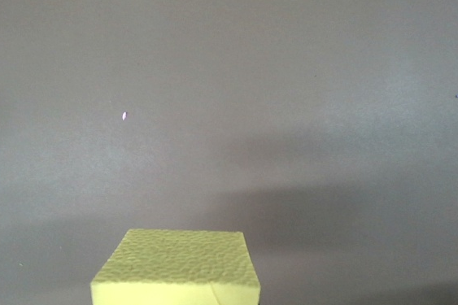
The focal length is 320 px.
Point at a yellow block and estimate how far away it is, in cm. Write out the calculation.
Location: (175, 294)
Endpoints: (93, 302), (258, 302)
Size in the image = 258 − 93 = 165 px
Actual size ≈ 5.6 cm
Distance from the camera = focal length × actual size ÷ size in the image = 320 × 5.6 ÷ 165 = 10.9 cm
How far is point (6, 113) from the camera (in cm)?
34.2
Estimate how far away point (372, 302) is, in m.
0.358
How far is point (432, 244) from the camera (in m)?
0.352
